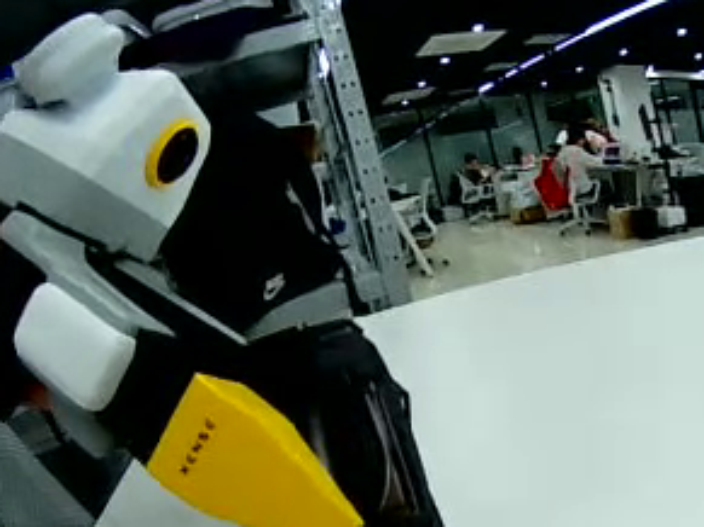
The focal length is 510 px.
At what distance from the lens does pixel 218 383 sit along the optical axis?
10.6 cm

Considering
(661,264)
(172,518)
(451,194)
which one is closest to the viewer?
(172,518)

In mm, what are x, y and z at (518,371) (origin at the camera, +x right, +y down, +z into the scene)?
(103, 64, 298)

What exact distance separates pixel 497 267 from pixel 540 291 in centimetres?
353.3

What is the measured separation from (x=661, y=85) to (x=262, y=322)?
601.1 centimetres

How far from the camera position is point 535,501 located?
17.1 cm

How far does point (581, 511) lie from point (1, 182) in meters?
0.238

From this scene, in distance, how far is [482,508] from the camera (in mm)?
176

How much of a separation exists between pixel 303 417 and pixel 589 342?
249 millimetres

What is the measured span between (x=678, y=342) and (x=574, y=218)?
489.5 centimetres

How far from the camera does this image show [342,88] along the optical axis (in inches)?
37.43

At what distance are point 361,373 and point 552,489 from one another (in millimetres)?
101

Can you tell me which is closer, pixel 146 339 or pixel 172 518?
pixel 146 339

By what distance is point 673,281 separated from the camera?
0.399 m

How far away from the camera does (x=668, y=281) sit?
15.89 inches

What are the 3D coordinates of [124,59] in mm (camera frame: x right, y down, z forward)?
(-458, -442, 918)

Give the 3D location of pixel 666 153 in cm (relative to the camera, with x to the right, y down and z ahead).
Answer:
(302.4, -129.2, 436.3)

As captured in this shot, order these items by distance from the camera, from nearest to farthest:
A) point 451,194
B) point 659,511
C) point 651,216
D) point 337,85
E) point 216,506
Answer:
point 216,506 < point 659,511 < point 337,85 < point 651,216 < point 451,194

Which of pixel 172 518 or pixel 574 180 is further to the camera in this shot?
pixel 574 180

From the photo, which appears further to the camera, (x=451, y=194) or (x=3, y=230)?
(x=451, y=194)

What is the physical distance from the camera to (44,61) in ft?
0.472

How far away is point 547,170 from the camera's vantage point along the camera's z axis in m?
4.844

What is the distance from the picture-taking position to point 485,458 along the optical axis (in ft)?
0.695
